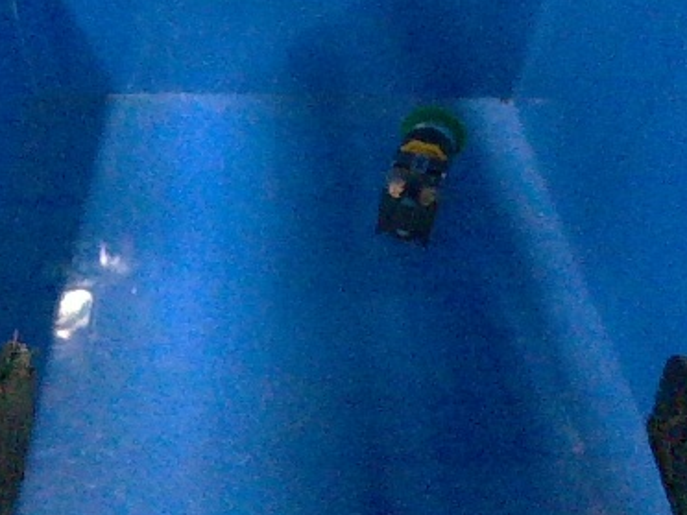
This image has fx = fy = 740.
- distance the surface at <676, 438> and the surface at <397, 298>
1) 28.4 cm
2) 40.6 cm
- 1
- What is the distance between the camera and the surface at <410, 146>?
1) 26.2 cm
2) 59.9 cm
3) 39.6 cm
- 3
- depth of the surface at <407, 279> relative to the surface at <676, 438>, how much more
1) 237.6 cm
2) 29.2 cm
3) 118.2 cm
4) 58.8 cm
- 2
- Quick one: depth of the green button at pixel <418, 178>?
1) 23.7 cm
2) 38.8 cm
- 2
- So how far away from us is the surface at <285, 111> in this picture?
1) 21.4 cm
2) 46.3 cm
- 2
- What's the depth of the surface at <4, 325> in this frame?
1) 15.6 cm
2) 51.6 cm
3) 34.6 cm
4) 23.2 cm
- 3
